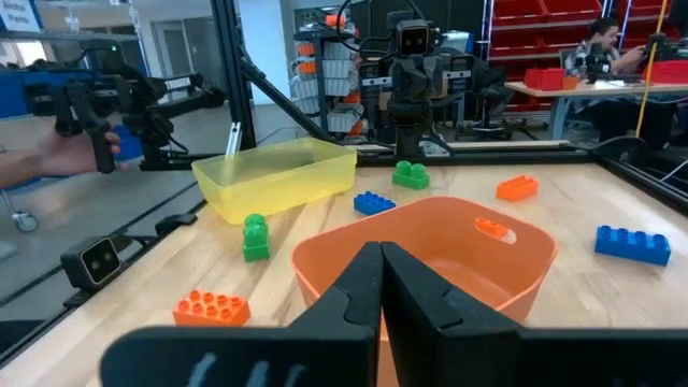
Which direction should the gripper move sideways to give the orange block at (209, 310) a wide berth?
Options: left | right
right
left or right: gripper position relative to the yellow tray at (261, 181) in the image?
Options: right | left
right
Straight-line distance from the fingertips of the gripper to the blue block at (643, 247): at most 20 cm?
Options: No | Yes
No
can you tell me if the blue block at (643, 247) is down or up from the yellow tray at (261, 181) in the picture?
Options: up | down
down
Would a 30 cm advance of the gripper leave its fingertips short of the spot where they're even with the orange block at (209, 310)?
Options: Yes | No
No
In comparison to the yellow tray at (261, 181), how is the orange block at (209, 310) placed relative to the camera: farther or closer?
Options: closer | farther
closer
To reach the orange block at (209, 310), does the gripper need to move down or up in the image?
Options: down | up
down
